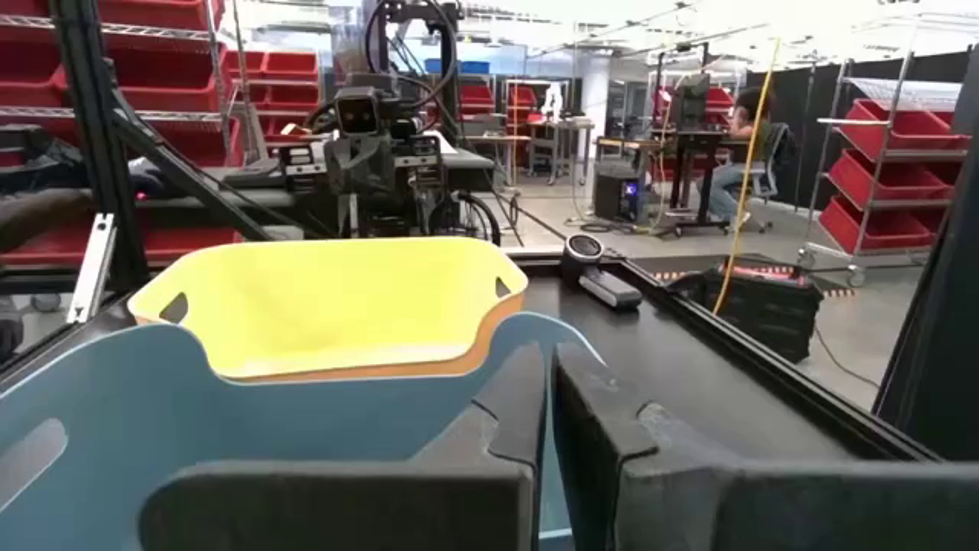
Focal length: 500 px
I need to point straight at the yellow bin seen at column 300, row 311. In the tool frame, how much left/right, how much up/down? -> 20.6 cm left and 15.2 cm down
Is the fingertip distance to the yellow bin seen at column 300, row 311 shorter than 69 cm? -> Yes
